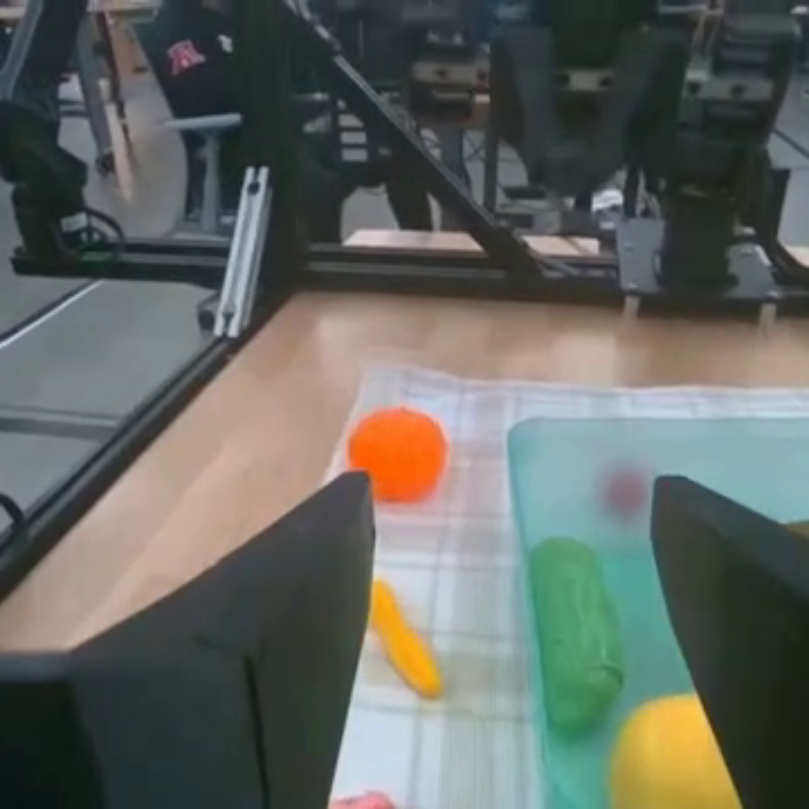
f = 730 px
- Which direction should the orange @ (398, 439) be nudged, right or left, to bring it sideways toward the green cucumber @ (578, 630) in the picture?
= right
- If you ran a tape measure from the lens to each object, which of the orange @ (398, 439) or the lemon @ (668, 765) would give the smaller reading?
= the lemon
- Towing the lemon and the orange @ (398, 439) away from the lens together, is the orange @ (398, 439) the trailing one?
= no
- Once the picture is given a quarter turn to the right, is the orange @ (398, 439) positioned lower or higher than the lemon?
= higher
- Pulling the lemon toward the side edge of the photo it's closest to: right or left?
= right
